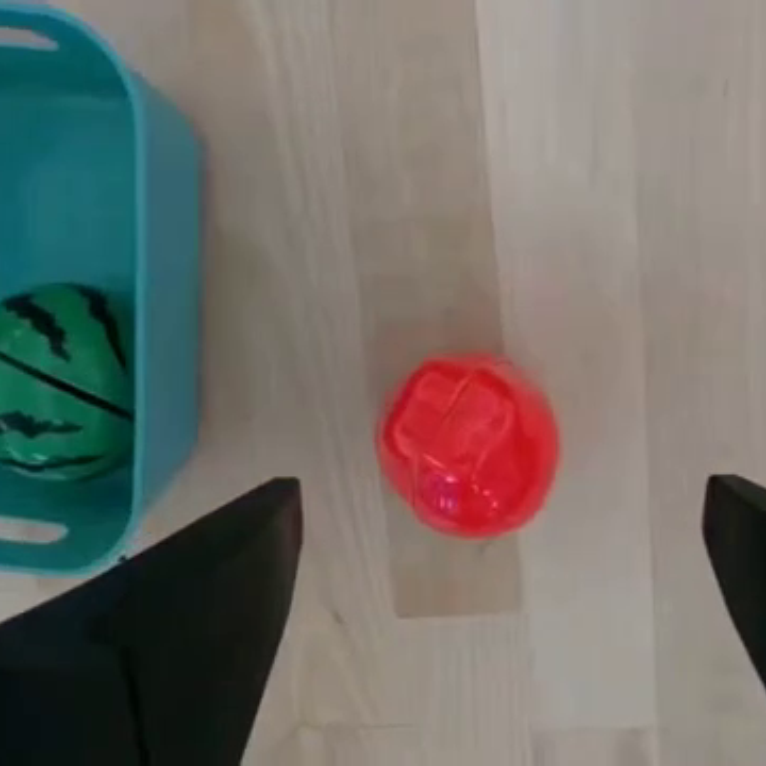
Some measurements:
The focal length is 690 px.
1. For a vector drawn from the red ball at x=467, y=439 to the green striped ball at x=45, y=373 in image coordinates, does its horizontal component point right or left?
left
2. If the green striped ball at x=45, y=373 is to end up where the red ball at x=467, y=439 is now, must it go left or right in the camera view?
right
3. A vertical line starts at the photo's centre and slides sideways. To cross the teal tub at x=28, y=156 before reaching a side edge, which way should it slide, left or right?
left
